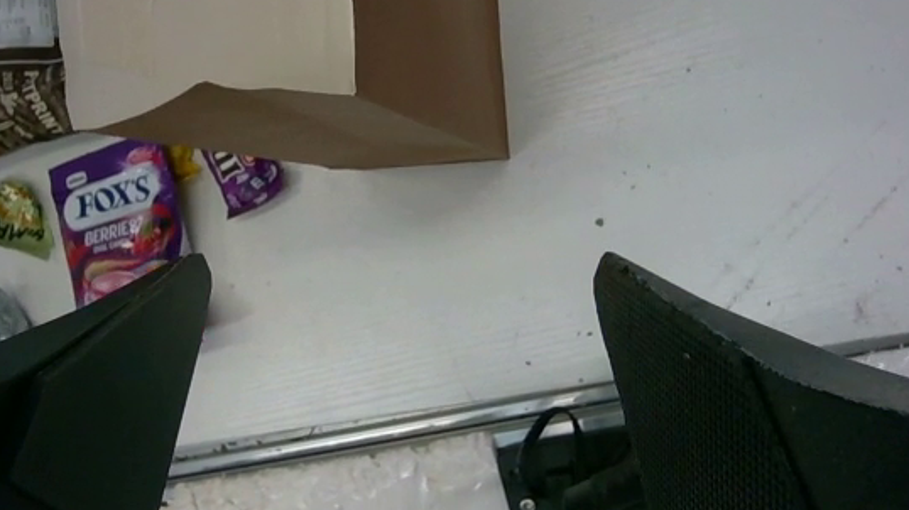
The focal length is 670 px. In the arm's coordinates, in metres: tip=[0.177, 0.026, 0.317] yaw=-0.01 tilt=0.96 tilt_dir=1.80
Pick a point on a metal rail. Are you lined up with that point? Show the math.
Metal rail: pixel (408, 426)
Spot straight below the gripper: (554, 221)
Gap right in the picture ~ -0.101 m
Gap up in the picture ~ -0.144 m
Picture right, in the arm's axes = (cos(yaw), sin(yaw)) = (cos(-0.01), sin(-0.01)) = (1.000, -0.010)
Picture up, in the arm's axes = (-sin(yaw), cos(yaw)) = (0.010, 1.000)
Move = gap right * picture right + gap up * picture up = -0.101 * (1.000, -0.010) + (-0.144) * (0.010, 1.000) = (-0.102, -0.143) m
New position = tip + move = (0.177, 0.026) + (-0.102, -0.143) = (0.075, -0.117) m
Distance to move = sqrt((-0.102)**2 + (-0.143)**2) = 0.176 m
Lined up (within 0.02 m)? 0.176 >= 0.02, so no
